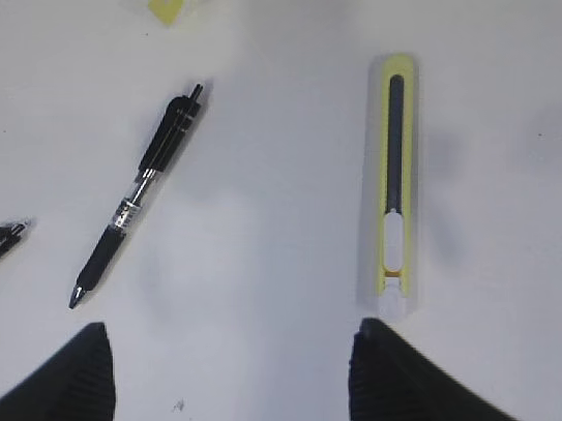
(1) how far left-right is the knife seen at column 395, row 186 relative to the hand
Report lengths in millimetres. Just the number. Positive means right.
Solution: 83
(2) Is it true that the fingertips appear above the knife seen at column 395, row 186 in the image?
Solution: no
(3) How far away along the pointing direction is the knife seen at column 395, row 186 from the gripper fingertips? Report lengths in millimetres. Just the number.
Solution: 127
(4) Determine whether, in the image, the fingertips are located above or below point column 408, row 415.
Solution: above
